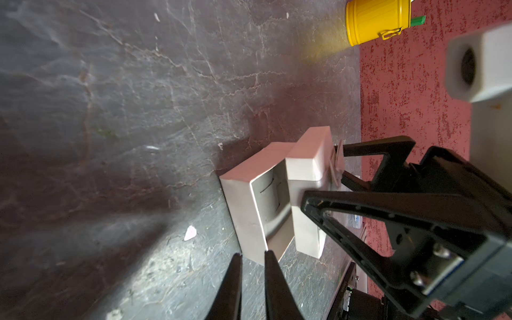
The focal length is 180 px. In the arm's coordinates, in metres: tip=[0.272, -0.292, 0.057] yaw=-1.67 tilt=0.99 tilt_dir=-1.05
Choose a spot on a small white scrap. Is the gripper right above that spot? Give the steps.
Small white scrap: at (191, 234)
Where the gripper would land: (202, 238)
Error right in the picture ≈ -0.010 m
Error up in the picture ≈ 0.005 m
Picture right, in the arm's axes = (cos(yaw), sin(yaw)) = (cos(-1.67), sin(-1.67)) = (-0.099, -0.995)
Picture up, in the arm's axes = (-sin(yaw), cos(yaw)) = (0.995, -0.099)
Move = error right × picture right + error up × picture up = -0.010 × (-0.099, -0.995) + 0.005 × (0.995, -0.099) = (0.006, 0.009) m
Target = tip + move = (0.272, -0.292) + (0.006, 0.009) = (0.278, -0.283) m
Distance to move = √(0.006² + 0.009²) = 0.011 m
Lined up (within 0.02 m)? 0.011 < 0.02, so yes
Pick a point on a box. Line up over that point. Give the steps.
Box: at (255, 204)
Where the gripper would land: (202, 238)
Error right in the picture ≈ 0.017 m
Error up in the picture ≈ 0.023 m
Picture right, in the arm's axes = (cos(yaw), sin(yaw)) = (cos(-1.67), sin(-1.67)) = (-0.099, -0.995)
Picture up, in the arm's axes = (-sin(yaw), cos(yaw)) = (0.995, -0.099)
Move = error right × picture right + error up × picture up = 0.017 × (-0.099, -0.995) + 0.023 × (0.995, -0.099) = (0.021, -0.019) m
Target = tip + move = (0.272, -0.292) + (0.021, -0.019) = (0.293, -0.311) m
Distance to move = √(0.021² + (-0.019)²) = 0.028 m
Already lined up (within 0.02 m)? 0.028 ≥ 0.02, so no
